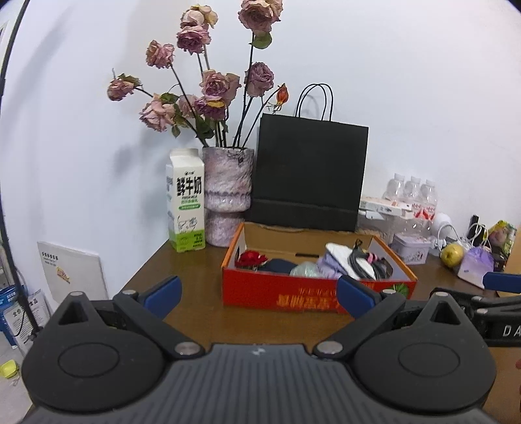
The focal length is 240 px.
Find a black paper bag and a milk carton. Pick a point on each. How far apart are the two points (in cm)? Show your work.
Black paper bag: pixel (308, 177), depth: about 54.6 cm
Milk carton: pixel (185, 174), depth: about 50.3 cm
Offset across the image: about 27.2 cm
Depth offset = 54.6 - 50.3 = 4.3 cm
Total distance = sqrt(offset across the image^2 + depth offset^2) = sqrt(27.2^2 + 4.3^2) = 27.5 cm
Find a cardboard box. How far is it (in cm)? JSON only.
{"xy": [245, 287], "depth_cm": 35.9}
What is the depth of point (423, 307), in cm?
8.0
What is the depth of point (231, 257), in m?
0.406
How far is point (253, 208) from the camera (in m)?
0.572
